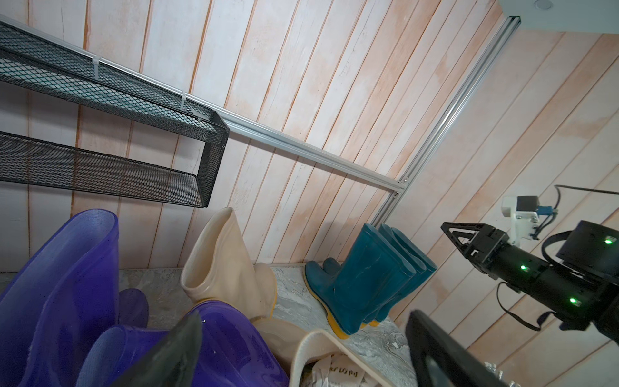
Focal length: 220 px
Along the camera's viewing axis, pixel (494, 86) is 68.3 cm out.
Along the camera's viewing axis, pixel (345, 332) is 57.5 cm out.
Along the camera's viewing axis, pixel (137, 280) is 46.5 cm out.
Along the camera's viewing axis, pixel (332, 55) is 49.3 cm out.
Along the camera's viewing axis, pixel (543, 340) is 54.3 cm out.
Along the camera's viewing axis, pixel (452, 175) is 73.8 cm out.
